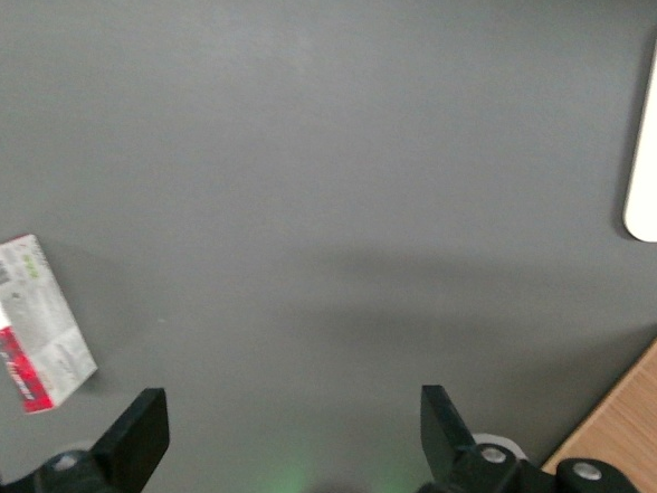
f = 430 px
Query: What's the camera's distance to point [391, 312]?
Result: 59 cm
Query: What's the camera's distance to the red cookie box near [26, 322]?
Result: 53 cm
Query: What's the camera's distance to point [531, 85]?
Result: 51 cm
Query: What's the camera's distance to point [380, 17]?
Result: 50 cm
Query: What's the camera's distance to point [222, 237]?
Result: 57 cm
